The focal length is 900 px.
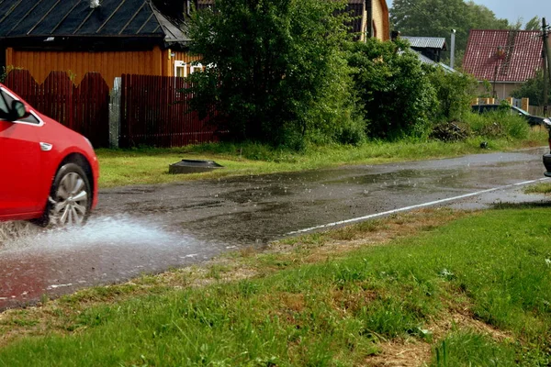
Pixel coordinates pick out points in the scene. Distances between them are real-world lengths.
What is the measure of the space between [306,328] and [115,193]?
8.83 metres

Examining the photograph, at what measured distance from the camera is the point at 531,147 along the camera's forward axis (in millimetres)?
35719

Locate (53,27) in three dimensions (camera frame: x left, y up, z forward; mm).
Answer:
(7205, 5057, 29234)

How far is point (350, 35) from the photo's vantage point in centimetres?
2534

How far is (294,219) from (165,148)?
1274 centimetres

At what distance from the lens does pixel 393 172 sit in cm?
2016

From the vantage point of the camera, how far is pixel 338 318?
6.28 m

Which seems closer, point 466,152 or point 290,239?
point 290,239

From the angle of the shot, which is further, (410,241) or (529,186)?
(529,186)

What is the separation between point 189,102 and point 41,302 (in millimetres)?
17824

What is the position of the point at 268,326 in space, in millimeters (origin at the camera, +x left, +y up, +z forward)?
(44, -917, 5781)

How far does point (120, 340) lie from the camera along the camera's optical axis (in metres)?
5.24

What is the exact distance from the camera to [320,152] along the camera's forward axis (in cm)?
2558

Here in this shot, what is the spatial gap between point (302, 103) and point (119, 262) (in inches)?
629

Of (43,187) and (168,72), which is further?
(168,72)

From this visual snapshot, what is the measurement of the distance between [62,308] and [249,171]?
41.6 ft

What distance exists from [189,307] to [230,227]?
496 cm

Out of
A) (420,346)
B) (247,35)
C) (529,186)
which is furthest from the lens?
(247,35)

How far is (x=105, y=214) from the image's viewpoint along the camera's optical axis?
11.6 metres

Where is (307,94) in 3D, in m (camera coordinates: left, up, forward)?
(-0.84, 2.36, 23.92)

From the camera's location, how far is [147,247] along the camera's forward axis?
30.3 ft

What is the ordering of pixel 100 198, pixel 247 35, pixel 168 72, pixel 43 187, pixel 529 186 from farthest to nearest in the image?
pixel 168 72, pixel 247 35, pixel 529 186, pixel 100 198, pixel 43 187

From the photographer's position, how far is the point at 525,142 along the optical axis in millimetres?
37188
